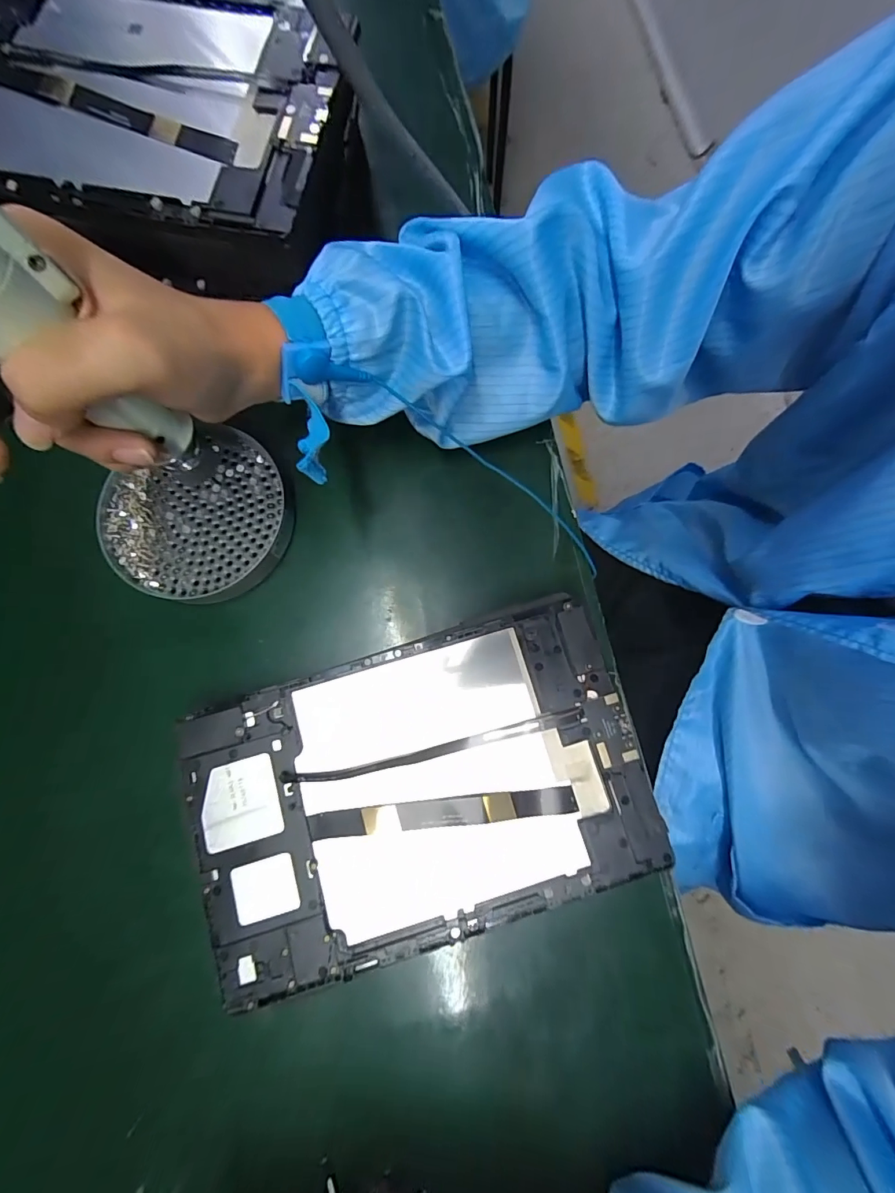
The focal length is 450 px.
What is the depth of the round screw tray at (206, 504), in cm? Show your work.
Edges: (95, 515), (294, 514)
True span ≈ 12.8 cm
Span in pixels = √((294 - 95)² + (515 - 514)²) = 199 px
Distance from the camera = focal length × true span / span in pixels = 450 × 12.8 / 199 = 28.9 cm
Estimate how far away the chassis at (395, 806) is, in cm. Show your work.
Edges: (200, 868), (634, 728)
True span ≈ 25.0 cm
Span in pixels = √((634 - 200)² + (868 - 728)²) = 456 px
Distance from the camera = focal length × true span / span in pixels = 450 × 25.0 / 456 = 24.7 cm
